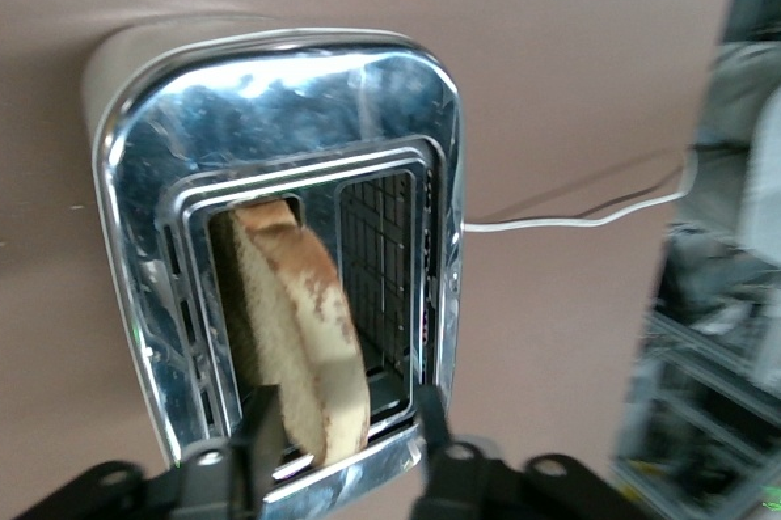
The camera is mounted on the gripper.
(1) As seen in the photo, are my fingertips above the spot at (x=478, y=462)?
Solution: yes
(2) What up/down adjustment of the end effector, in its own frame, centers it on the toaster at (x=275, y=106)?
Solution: 3.9 inches up
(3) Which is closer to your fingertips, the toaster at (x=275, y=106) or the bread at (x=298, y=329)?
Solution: the bread
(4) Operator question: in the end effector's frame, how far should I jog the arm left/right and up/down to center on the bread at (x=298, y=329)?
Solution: 0.7 inches left and 0.8 inches up
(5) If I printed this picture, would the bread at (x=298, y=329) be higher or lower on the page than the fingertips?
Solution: higher
